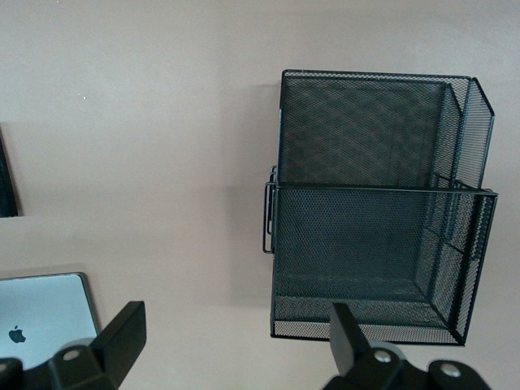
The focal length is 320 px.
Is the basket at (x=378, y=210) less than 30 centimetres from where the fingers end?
No.

